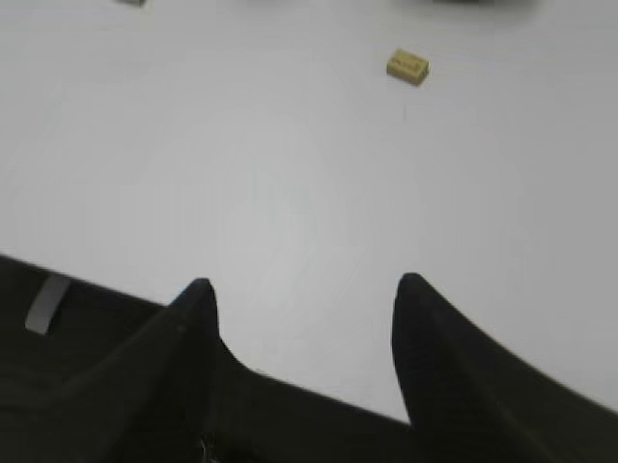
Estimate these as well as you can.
Not the length, the width: how wide is the yellow eraser block in inches? Roughly is fine. Don't use digits. one inch
